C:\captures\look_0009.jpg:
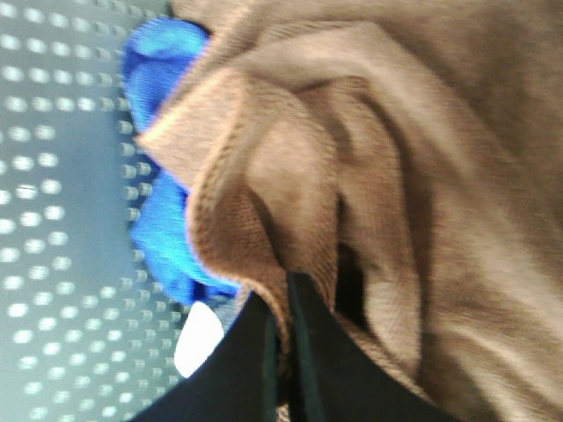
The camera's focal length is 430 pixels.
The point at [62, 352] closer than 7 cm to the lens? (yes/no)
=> no
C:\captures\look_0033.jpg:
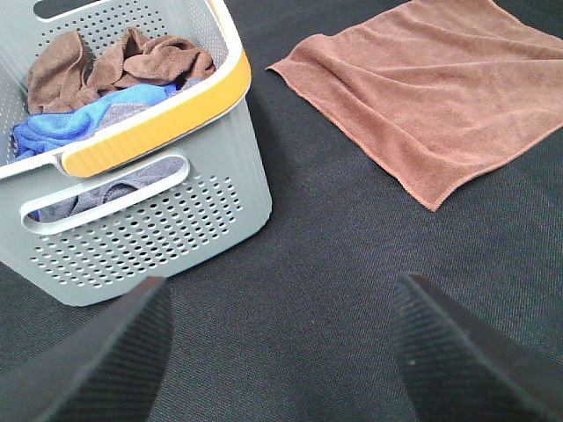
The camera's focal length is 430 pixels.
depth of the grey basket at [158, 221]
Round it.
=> about 36 cm
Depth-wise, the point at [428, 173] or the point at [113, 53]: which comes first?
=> the point at [428, 173]
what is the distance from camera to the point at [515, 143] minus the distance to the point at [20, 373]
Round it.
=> about 38 cm
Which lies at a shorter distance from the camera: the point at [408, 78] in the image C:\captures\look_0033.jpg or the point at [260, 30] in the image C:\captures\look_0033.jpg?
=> the point at [408, 78] in the image C:\captures\look_0033.jpg
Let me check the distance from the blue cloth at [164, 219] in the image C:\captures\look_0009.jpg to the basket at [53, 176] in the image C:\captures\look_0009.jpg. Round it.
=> about 5 cm
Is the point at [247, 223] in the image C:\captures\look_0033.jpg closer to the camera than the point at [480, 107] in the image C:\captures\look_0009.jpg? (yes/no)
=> no
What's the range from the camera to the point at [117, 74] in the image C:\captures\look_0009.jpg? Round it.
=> about 19 cm
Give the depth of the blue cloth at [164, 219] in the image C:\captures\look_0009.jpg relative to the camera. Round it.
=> about 20 cm
